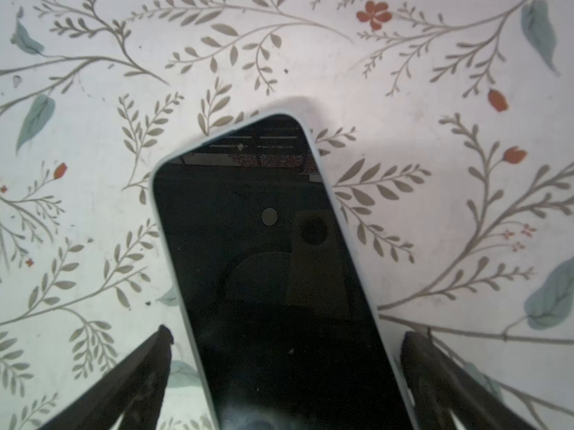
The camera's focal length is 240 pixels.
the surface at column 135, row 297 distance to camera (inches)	4.6
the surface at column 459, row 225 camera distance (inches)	4.1
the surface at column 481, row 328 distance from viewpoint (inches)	4.0
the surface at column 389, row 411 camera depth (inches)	3.8
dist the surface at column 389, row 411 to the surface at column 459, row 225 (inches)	3.0
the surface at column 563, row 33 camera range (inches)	4.2
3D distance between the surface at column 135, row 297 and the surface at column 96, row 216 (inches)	1.7
